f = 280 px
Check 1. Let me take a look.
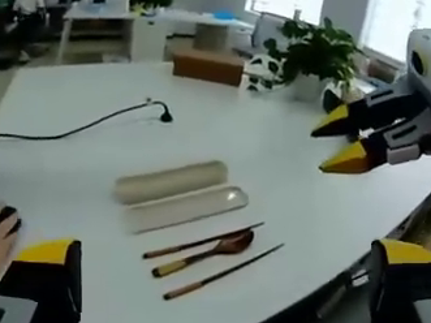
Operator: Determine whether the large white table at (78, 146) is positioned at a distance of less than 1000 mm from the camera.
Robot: yes
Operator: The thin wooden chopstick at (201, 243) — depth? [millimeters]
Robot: 456 mm
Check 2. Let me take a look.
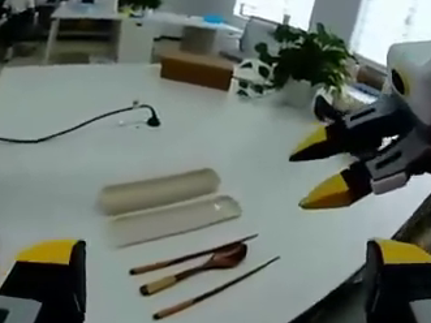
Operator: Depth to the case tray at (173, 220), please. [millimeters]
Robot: 478 mm
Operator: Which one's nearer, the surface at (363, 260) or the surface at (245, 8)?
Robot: the surface at (363, 260)
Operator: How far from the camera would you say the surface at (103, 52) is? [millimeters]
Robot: 3599 mm
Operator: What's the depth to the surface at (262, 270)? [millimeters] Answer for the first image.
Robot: 422 mm
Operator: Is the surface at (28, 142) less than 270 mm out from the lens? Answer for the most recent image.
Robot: no
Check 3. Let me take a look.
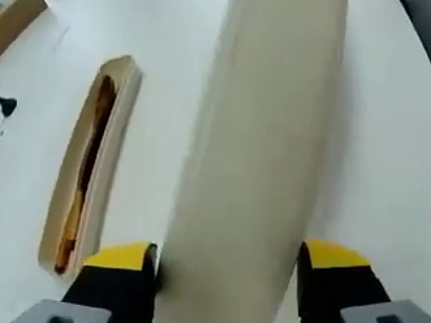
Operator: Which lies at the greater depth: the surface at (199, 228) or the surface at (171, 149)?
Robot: the surface at (171, 149)
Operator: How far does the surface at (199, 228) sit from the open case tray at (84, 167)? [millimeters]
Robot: 187 mm
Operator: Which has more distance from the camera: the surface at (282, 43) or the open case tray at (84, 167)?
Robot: the open case tray at (84, 167)
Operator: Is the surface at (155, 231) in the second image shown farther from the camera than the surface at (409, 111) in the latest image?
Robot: yes
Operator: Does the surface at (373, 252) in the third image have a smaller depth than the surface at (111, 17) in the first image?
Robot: yes
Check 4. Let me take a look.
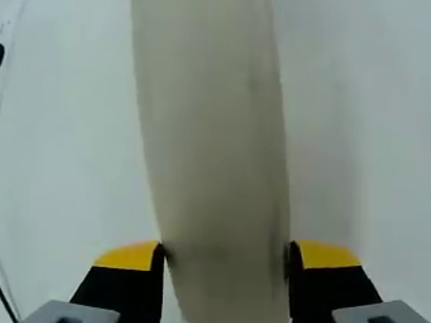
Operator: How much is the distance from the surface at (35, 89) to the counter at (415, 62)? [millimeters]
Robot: 322 mm
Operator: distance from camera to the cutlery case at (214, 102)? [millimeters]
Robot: 99 mm
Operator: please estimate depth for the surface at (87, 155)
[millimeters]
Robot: 197 mm
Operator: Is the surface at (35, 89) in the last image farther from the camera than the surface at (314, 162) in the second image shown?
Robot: no
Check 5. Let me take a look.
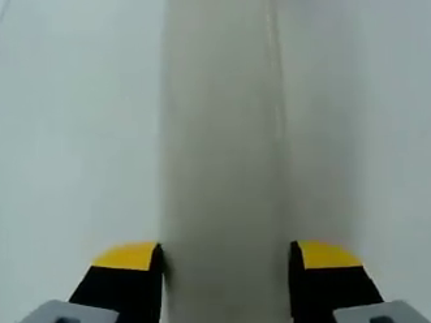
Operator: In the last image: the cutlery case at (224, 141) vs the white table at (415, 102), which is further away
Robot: the white table
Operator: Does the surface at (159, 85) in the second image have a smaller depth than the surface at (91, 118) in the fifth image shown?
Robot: no
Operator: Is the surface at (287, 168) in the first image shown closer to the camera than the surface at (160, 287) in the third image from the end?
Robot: no
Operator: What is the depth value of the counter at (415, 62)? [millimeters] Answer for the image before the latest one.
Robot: 149 mm
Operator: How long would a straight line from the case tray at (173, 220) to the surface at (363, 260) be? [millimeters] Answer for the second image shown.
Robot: 364 mm
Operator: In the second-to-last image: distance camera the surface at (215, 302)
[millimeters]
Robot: 114 mm
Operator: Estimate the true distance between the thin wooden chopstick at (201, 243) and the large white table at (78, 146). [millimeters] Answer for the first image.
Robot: 384 mm
